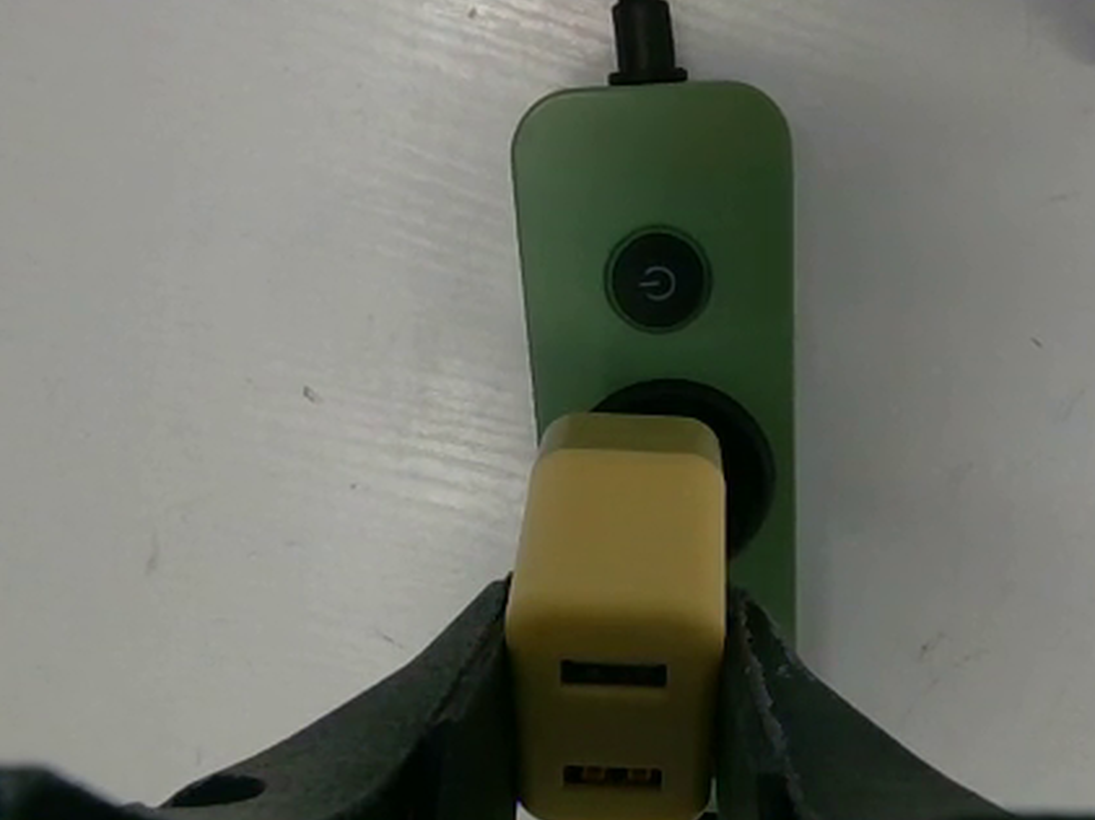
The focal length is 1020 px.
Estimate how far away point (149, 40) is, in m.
0.181
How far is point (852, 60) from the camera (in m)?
0.183
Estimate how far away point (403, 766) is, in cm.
8.1
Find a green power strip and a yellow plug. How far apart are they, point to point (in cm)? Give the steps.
Green power strip: at (652, 188), depth ≈ 16.3 cm
Yellow plug: at (616, 590), depth ≈ 12.3 cm
Difference across the image ≈ 6.0 cm
Depth difference = 16.3 − 12.3 = 4.0 cm
Straight-line distance = √(difference across the image² + depth difference²) = √(6.0² + 4.0²) = 7.2 cm
